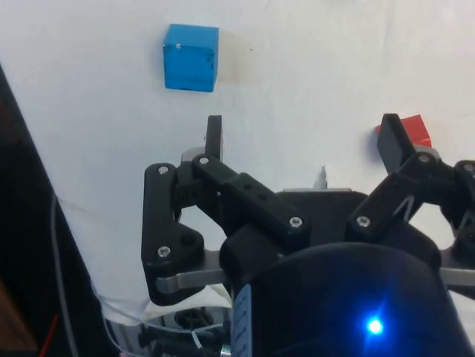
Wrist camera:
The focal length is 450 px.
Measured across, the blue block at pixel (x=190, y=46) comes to 5.4 cm.
